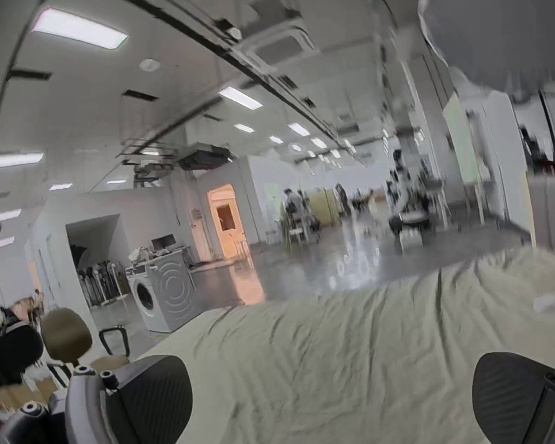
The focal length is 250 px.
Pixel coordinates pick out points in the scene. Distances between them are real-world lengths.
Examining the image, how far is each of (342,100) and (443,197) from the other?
5590 millimetres

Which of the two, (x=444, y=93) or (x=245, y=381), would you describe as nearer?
(x=245, y=381)

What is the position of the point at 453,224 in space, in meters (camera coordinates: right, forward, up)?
(2.890, 3.455, -0.012)

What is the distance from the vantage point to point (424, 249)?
9.444 ft

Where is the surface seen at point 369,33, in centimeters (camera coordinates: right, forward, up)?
(209.2, 507.7, 500.0)

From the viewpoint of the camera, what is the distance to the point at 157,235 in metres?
7.782

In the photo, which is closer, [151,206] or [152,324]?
[152,324]

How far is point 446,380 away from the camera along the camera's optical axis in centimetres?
38.5

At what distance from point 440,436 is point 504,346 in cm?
29.8

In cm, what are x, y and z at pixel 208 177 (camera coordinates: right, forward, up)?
(-234.0, 827.5, 147.5)

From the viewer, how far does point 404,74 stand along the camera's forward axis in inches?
228.70

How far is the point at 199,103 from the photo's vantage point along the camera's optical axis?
23.758ft

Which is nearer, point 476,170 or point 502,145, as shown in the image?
point 502,145

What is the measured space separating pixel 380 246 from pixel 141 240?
22.481 ft

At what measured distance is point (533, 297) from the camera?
0.453 meters

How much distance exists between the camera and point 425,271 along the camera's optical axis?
2.173 metres

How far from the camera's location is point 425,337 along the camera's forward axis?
0.570 metres

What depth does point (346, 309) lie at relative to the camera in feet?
3.104

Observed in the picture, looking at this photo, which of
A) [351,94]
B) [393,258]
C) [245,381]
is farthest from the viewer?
[351,94]

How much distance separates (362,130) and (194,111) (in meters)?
5.191

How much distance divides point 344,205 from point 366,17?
548.4 cm

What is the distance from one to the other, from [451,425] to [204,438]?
0.555m

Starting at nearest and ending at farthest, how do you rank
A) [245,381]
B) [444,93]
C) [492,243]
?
1. [245,381]
2. [492,243]
3. [444,93]
